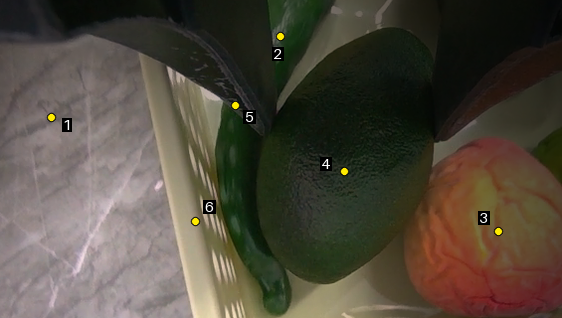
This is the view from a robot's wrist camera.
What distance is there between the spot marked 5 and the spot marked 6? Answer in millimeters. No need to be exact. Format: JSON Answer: {"answer_mm": 31}
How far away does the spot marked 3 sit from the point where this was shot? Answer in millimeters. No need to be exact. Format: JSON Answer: {"answer_mm": 127}
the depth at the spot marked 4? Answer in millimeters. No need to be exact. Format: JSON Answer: {"answer_mm": 125}
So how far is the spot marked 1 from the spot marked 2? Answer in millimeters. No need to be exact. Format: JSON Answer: {"answer_mm": 104}
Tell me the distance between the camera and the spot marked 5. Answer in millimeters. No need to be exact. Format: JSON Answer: {"answer_mm": 113}
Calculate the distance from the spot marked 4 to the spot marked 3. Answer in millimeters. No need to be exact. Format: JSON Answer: {"answer_mm": 53}
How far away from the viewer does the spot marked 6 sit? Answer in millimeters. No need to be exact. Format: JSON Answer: {"answer_mm": 104}
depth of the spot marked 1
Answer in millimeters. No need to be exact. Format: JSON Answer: {"answer_mm": 196}
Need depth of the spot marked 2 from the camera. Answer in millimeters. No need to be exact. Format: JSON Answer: {"answer_mm": 181}
